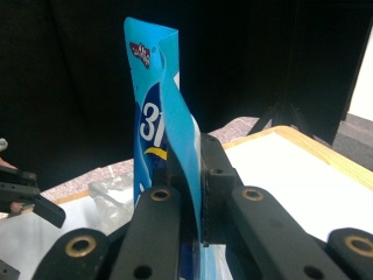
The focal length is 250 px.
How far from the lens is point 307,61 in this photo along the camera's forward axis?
4.110 ft

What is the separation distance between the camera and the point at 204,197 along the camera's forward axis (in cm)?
7.9

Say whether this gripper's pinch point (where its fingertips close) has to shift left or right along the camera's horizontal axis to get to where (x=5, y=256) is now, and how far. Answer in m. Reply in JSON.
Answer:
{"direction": "left", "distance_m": 0.237}

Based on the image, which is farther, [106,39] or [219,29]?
[219,29]

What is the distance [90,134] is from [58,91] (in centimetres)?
23.8

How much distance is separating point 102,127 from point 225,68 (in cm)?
68.5

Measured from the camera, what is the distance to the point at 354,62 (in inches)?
43.67

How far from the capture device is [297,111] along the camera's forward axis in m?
1.357

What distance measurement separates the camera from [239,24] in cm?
123.1

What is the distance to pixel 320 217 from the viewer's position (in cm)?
33.6

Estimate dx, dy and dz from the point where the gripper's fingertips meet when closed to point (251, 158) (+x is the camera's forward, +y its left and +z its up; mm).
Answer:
(341, -111, -25)

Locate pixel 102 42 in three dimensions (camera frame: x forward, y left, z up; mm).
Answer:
(990, 339, 390)

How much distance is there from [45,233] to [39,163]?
0.869 meters

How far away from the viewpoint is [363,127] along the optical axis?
5.349ft

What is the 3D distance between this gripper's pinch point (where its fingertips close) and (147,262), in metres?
0.067

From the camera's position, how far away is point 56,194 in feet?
3.765

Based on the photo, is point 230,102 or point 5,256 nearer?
point 5,256

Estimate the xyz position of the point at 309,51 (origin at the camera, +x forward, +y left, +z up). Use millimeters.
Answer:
(1223, -574, 413)

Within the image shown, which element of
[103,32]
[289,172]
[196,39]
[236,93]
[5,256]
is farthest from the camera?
[236,93]

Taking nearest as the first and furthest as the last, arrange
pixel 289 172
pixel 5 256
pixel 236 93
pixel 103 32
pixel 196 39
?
pixel 5 256 → pixel 289 172 → pixel 103 32 → pixel 196 39 → pixel 236 93

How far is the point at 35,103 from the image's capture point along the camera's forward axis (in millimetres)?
970

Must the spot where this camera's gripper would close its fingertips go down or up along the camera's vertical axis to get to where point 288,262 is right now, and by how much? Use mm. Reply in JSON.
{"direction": "down", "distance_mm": 17}

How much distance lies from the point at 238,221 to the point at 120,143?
4.003 feet

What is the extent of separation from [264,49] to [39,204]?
4.114 ft

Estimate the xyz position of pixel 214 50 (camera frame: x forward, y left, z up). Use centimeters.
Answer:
(122.8, -12.9, 42.9)

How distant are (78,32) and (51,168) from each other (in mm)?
607

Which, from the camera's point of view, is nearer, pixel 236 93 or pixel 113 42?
pixel 113 42
